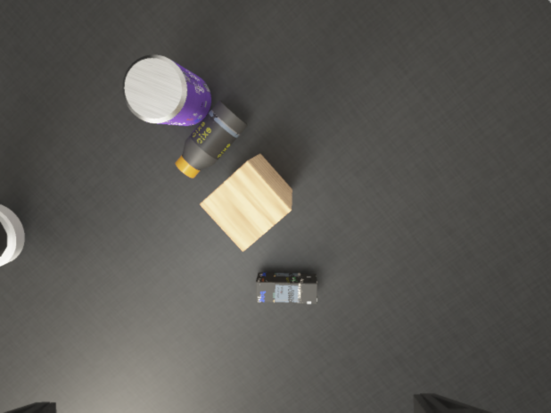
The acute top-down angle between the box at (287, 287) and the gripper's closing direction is 2°.
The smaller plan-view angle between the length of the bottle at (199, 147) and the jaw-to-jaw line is 46°.
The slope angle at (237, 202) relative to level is 0°.
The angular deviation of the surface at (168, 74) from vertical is 90°.
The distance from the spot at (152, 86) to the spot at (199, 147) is 102 millimeters.
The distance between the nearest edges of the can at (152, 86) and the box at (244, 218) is 82 millimeters.
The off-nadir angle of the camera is 11°.
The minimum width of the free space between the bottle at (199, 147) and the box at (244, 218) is 29 millimeters.
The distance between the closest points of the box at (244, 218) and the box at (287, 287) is 73 millimeters.
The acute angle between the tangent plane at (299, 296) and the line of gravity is 90°.
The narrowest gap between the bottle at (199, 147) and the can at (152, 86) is 4 millimeters.
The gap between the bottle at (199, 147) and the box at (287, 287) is 155 millimeters.
